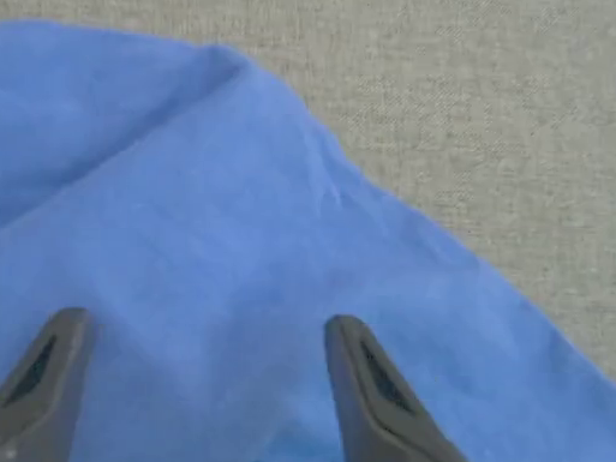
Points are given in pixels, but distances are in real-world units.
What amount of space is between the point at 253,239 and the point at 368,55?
0.223 ft

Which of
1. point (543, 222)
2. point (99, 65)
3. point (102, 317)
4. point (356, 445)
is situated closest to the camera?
point (356, 445)

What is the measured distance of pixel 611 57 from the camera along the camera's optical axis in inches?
7.62

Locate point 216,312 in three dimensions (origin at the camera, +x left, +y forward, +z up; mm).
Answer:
(19, 123, -17)

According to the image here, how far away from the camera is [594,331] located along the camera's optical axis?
167 mm

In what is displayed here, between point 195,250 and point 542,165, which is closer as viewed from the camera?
point 195,250

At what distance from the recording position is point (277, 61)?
15.9 cm

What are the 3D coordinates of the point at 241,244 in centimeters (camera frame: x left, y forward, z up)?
(1.5, 13.0, -0.3)

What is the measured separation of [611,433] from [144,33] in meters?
0.155

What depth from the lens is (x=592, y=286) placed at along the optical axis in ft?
0.559

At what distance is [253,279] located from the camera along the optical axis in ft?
0.423

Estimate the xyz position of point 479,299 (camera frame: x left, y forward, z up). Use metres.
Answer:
(-0.040, 0.151, -0.017)

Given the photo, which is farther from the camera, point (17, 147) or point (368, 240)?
point (368, 240)

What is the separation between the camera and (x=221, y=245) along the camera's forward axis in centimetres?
12.7

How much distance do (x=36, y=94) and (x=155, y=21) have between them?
3.9 centimetres

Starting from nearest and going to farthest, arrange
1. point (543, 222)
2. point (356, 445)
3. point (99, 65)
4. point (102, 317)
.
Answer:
point (356, 445)
point (102, 317)
point (99, 65)
point (543, 222)

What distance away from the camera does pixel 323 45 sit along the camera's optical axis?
0.166 m

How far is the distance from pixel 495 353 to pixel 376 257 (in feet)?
0.121

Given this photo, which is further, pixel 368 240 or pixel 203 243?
pixel 368 240

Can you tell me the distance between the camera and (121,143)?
13.0 centimetres

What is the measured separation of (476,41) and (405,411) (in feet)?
0.418

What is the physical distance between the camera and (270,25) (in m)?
0.162

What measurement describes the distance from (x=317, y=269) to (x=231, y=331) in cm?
2.6
